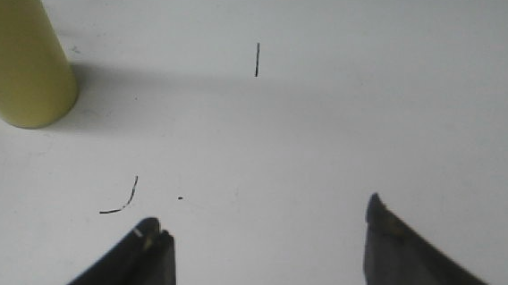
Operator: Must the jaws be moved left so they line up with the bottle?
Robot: yes
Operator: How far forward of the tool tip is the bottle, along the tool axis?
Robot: 0.188 m
